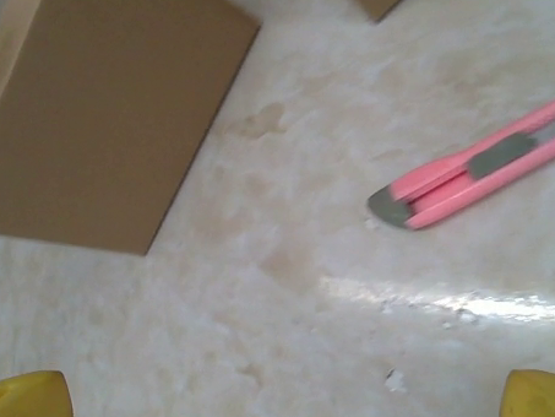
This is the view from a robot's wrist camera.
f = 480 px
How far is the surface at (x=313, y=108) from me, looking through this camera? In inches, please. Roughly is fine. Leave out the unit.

14

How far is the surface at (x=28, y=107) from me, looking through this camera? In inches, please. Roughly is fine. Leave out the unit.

12

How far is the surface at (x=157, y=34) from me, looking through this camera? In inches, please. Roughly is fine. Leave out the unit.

14

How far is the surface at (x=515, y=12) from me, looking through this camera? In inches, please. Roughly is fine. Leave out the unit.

11

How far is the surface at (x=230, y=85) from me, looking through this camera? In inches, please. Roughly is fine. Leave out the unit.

16

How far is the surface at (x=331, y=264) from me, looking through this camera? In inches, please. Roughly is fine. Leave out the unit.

13

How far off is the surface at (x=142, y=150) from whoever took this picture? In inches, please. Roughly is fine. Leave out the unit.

15

